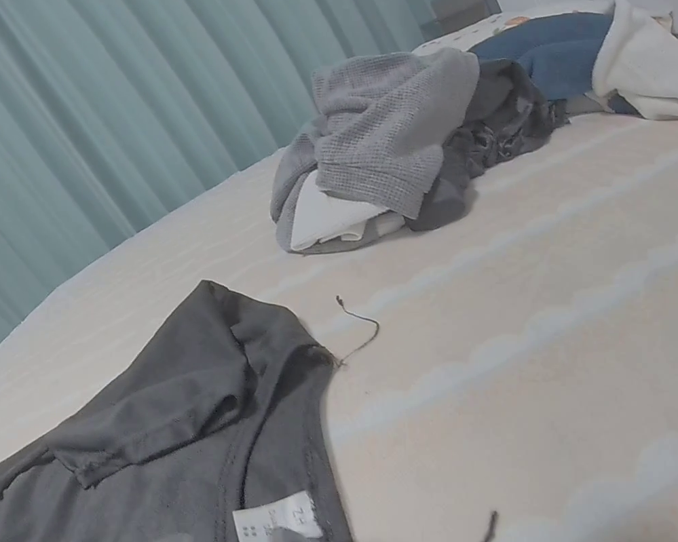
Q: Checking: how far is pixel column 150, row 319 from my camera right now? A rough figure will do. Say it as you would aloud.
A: fourteen inches
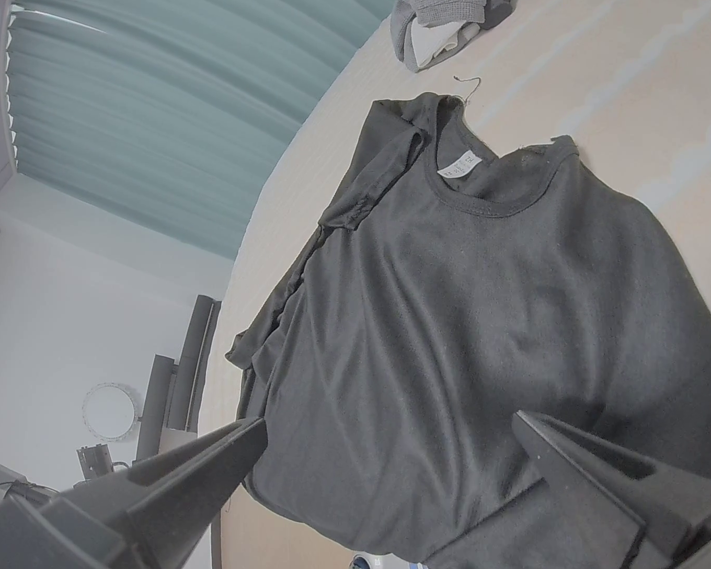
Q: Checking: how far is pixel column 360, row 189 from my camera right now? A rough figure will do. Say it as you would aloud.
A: eleven inches
